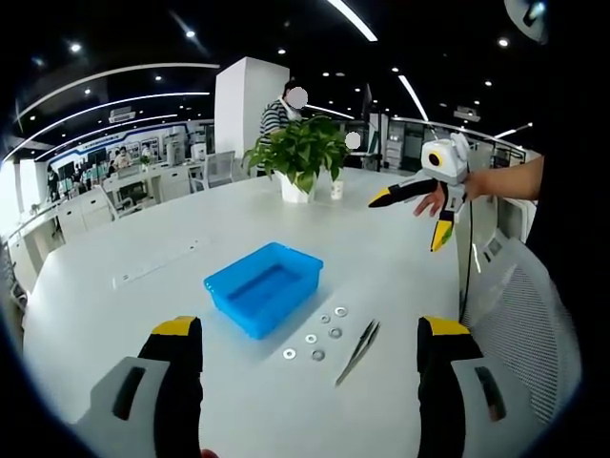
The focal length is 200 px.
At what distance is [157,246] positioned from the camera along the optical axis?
44.9cm

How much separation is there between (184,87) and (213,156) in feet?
10.372

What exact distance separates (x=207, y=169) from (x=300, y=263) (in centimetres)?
235.7

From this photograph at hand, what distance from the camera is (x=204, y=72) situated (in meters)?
2.812

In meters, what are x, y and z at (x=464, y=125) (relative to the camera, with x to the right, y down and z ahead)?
(4.492, -2.982, 3.885)

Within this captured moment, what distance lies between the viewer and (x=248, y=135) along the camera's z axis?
2916 millimetres

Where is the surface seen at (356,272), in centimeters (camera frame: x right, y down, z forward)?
(9.8, 8.7, 39.2)

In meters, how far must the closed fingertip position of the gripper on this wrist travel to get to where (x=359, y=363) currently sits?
0.160

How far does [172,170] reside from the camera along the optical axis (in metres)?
2.096

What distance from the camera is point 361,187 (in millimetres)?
1089

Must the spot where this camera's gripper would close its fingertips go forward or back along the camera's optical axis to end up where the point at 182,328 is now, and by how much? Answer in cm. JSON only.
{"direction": "back", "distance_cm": 3.9}

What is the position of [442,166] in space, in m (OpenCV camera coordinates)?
(0.212, -0.099, 0.255)

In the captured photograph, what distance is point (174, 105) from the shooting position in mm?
3943

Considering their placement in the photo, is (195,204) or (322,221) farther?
(195,204)

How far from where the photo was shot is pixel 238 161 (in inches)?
118.97

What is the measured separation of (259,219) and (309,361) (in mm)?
490

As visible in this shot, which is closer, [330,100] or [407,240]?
[407,240]

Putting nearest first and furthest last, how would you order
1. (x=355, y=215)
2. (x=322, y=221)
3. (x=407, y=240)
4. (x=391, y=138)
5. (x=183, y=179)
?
1. (x=407, y=240)
2. (x=322, y=221)
3. (x=355, y=215)
4. (x=183, y=179)
5. (x=391, y=138)

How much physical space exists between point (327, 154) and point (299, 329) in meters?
0.565

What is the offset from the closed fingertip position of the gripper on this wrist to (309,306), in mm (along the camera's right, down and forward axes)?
(-2, 66, 192)

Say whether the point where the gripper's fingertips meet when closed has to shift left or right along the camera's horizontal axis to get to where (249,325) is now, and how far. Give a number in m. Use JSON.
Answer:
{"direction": "left", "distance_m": 0.078}

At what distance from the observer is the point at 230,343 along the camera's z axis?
233 mm

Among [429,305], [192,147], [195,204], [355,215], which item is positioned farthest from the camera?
[192,147]

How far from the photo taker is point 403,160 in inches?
211.53

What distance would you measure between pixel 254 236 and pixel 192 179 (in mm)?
2383

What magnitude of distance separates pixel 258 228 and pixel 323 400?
47.9 cm

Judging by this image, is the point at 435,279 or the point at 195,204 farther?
the point at 195,204
